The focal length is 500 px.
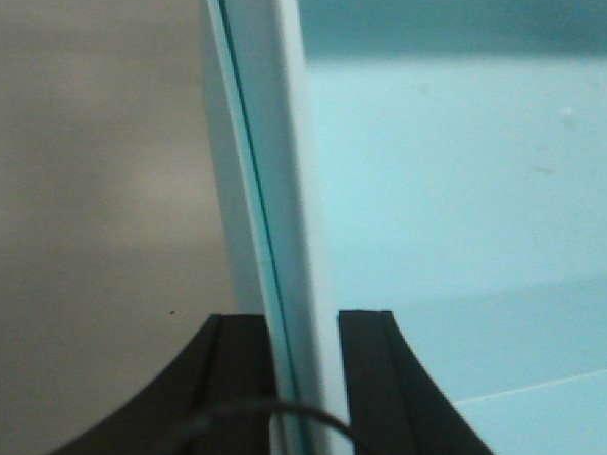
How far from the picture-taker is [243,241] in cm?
14.9

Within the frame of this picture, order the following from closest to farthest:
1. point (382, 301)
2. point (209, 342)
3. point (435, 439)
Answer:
point (435, 439), point (209, 342), point (382, 301)

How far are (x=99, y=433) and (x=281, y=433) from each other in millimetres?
43

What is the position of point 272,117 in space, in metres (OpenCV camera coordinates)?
(-0.006, -0.023, 0.103)

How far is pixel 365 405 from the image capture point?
78 millimetres

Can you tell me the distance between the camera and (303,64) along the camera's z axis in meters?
0.091

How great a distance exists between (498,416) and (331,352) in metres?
0.153

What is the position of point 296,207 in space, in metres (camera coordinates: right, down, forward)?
(-0.001, -0.004, 0.096)

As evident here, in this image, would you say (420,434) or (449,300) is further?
(449,300)

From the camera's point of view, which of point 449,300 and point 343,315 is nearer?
point 343,315

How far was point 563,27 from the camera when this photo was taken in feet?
0.758

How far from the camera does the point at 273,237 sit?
114mm

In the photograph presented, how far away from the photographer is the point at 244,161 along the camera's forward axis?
124mm

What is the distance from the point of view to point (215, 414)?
76 millimetres

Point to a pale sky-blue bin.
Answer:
(466, 181)

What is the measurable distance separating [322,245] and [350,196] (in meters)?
0.106

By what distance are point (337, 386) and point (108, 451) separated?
36mm

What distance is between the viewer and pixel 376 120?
198mm
